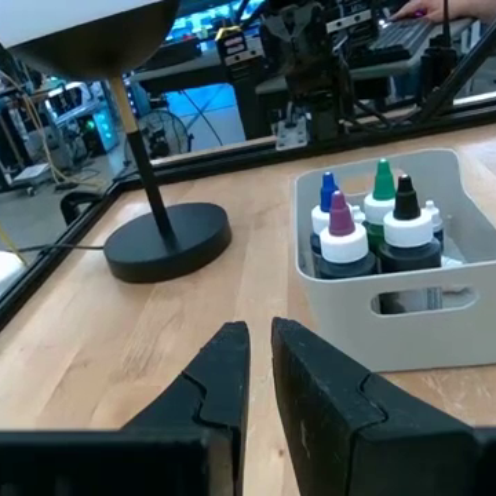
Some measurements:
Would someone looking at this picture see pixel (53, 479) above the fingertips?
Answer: No.
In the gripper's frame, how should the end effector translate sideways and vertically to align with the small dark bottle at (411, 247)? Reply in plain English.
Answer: The alignment correction needed for the small dark bottle at (411, 247) in the gripper frame is 10.8 centimetres right and 3.3 centimetres down.
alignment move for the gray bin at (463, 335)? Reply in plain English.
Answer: 13.8 centimetres right and 8.1 centimetres down, then it's aligned.
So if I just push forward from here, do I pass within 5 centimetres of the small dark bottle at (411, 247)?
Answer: no
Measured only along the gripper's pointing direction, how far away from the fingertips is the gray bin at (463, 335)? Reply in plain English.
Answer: 13.6 centimetres ahead.
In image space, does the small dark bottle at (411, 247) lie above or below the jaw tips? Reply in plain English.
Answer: In the 2D image, the small dark bottle at (411, 247) is above the jaw tips.
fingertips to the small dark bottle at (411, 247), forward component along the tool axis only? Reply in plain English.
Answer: 15.7 centimetres from the fingertips.
